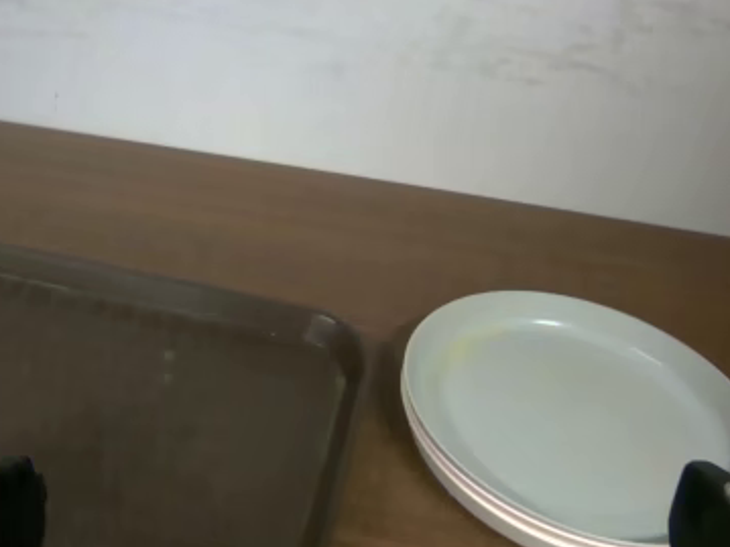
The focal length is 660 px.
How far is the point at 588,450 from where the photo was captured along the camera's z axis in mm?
349

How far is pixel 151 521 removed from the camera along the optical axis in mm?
280

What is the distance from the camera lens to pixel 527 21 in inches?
21.27

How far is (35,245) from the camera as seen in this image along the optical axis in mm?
447

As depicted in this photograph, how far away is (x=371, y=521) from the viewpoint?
0.296 metres

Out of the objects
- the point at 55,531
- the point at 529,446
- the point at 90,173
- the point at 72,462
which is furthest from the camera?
the point at 90,173

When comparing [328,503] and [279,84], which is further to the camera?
[279,84]

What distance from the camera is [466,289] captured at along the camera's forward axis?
47.5 cm

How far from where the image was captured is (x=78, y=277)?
409 millimetres

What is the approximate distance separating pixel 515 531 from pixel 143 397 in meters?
0.192

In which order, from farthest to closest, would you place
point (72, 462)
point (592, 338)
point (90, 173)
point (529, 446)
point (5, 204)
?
point (90, 173) > point (5, 204) > point (592, 338) > point (529, 446) > point (72, 462)

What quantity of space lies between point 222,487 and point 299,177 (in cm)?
35.6

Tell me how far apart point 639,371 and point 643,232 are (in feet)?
0.816

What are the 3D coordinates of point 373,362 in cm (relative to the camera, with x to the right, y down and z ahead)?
(0.5, 5.3, 39.2)

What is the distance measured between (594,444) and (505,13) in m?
0.357

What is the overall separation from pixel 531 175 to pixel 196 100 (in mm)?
317

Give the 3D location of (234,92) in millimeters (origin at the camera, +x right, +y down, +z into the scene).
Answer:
(-118, -165, 593)

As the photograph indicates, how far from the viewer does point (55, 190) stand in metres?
0.521

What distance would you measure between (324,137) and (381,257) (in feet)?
0.541

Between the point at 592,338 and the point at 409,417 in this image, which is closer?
the point at 409,417

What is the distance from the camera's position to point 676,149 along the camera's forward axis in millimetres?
584

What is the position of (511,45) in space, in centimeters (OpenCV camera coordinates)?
(12.3, -19.2, 55.1)

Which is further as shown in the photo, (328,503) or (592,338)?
(592,338)
